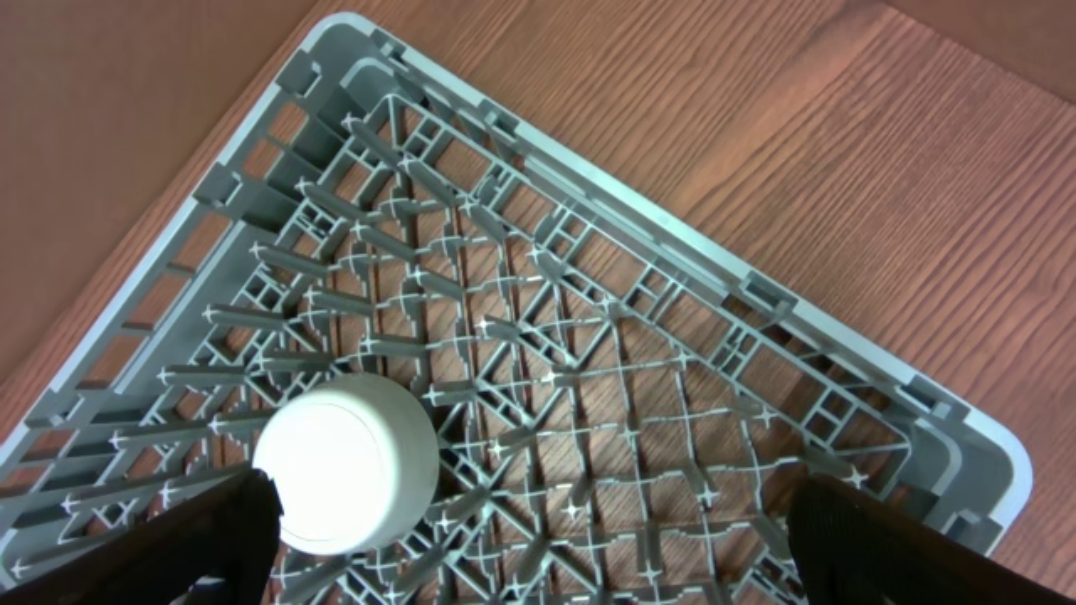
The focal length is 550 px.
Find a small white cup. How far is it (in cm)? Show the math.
Location: (345, 452)
Edges: (319, 385), (381, 545)
Span in the image = √((381 − 319)² + (545 − 385)²) = 172 px
Real span ≈ 10.4 cm
Distance from the camera = focal length × real span / span in the image = 550 × 10.4 / 172 = 33.3 cm
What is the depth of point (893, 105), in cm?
39.2
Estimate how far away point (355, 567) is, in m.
0.399
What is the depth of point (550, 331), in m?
0.402
